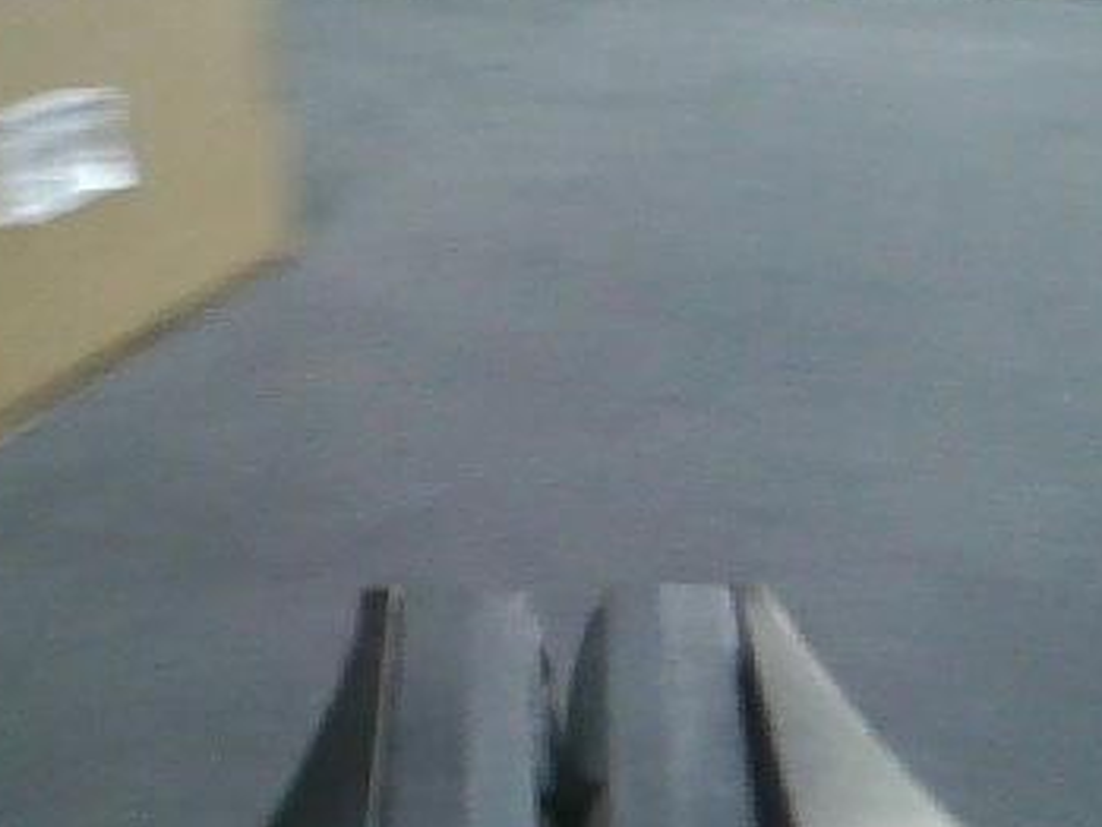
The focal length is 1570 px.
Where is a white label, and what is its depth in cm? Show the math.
Location: (52, 153)
Edge pixels: (36, 94), (69, 213)
Apparent span = sqrt((69 - 36)^2 + (213 - 94)^2) = 123 px
Physical span ≈ 4.3 cm
Depth = focal length * physical span / apparent span = 1570 * 4.3 / 123 = 54.9 cm
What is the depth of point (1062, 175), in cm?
64.7
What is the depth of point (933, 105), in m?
0.739
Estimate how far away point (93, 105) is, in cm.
53.2
